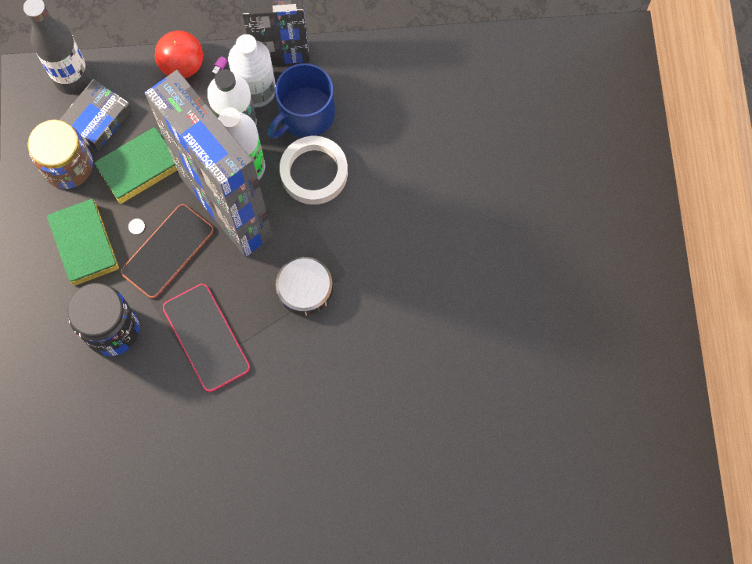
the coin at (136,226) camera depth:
6.3 ft
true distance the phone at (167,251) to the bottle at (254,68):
1.0 ft
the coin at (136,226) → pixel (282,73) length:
1.1 ft
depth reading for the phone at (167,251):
6.2 ft
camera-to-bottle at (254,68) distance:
6.1 ft
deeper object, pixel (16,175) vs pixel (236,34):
pixel (236,34)
